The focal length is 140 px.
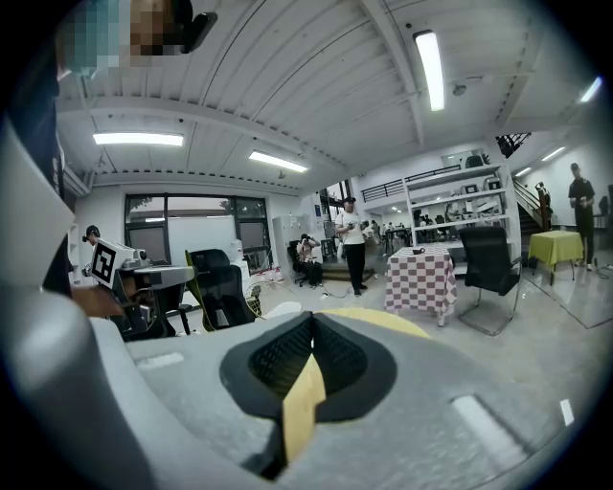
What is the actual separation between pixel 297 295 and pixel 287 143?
9.521 ft

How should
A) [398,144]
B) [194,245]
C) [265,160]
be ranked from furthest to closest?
[194,245], [398,144], [265,160]

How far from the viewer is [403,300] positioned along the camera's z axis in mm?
1360

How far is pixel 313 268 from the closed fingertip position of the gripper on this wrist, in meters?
3.244

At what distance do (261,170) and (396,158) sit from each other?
3.274 meters

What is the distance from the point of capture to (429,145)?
7.476ft

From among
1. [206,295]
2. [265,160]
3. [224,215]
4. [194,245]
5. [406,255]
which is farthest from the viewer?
[224,215]

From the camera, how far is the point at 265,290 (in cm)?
330.1

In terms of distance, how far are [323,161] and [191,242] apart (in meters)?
3.633

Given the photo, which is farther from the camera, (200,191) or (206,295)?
(200,191)

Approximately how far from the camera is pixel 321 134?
7.513 feet

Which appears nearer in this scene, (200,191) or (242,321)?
(242,321)

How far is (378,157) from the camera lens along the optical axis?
3112 millimetres

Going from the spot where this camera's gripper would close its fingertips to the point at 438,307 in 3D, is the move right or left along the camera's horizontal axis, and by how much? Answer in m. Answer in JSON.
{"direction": "right", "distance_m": 1.303}

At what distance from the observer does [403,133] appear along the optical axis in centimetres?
225.5

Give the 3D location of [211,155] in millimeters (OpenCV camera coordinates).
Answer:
(-1872, -1643, 2231)

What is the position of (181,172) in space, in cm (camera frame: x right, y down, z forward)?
(-280.0, -150.6, 240.1)

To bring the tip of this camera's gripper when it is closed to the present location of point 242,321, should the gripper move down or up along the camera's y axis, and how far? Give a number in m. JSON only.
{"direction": "down", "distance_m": 0.677}

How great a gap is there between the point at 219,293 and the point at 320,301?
1.772 meters

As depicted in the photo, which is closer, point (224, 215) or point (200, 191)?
point (200, 191)

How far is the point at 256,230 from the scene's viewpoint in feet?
14.109

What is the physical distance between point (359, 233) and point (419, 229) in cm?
110.7

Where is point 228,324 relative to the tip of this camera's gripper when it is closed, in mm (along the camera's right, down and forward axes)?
(-719, 704, 998)

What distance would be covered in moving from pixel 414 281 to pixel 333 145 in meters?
2.854

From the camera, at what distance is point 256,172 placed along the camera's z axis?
10.870 feet

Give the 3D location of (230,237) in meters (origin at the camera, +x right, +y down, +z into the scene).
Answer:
(-2.148, -0.091, 3.679)

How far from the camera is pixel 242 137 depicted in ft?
6.636
